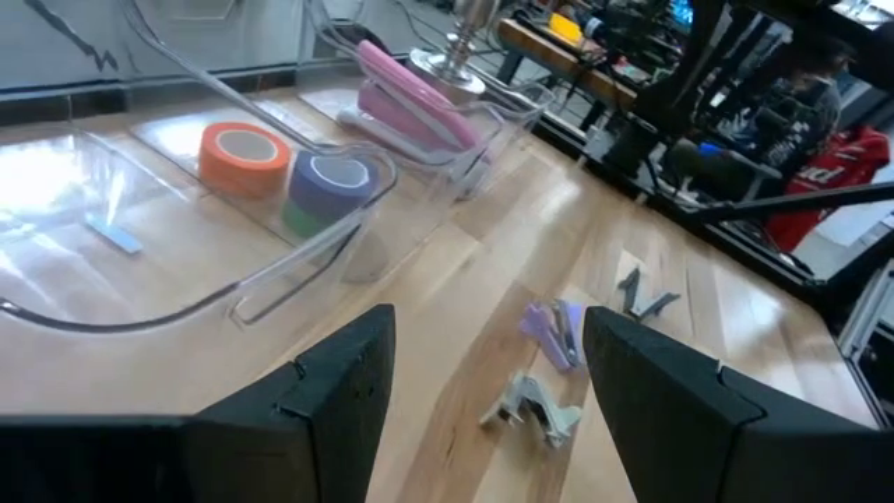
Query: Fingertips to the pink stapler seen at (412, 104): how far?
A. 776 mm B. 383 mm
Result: B
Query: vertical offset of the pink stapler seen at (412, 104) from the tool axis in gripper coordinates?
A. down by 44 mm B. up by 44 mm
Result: B
